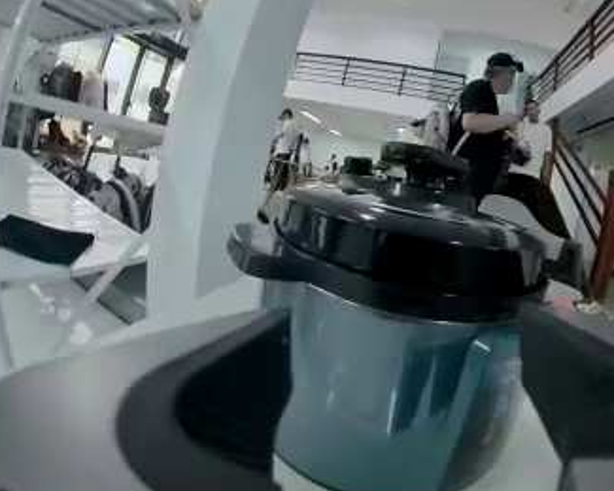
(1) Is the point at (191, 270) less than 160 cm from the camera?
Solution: yes
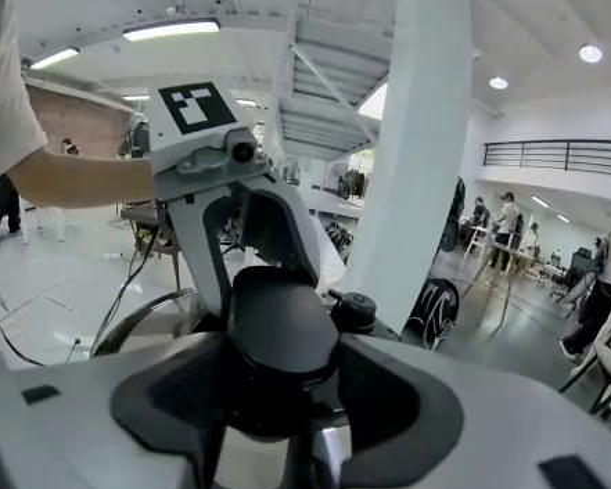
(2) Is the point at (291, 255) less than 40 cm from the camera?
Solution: yes
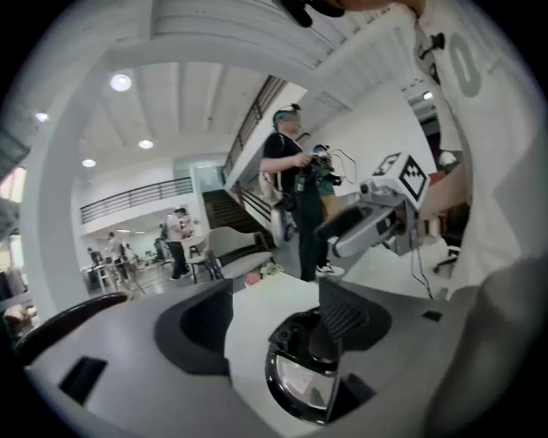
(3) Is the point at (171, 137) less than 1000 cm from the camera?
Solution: yes
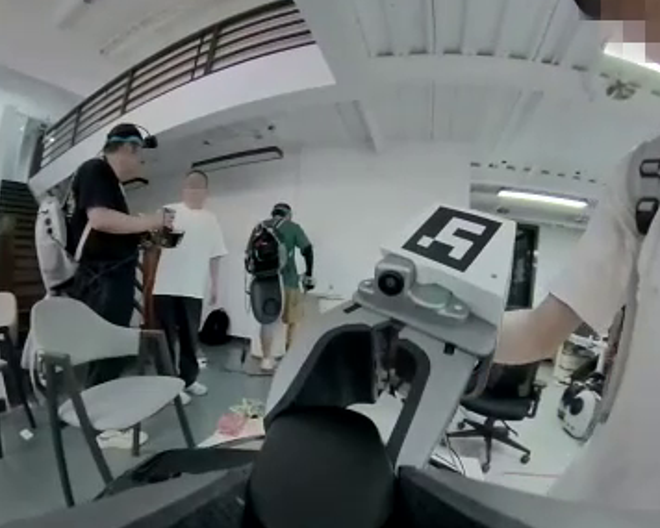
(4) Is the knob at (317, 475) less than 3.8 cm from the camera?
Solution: no
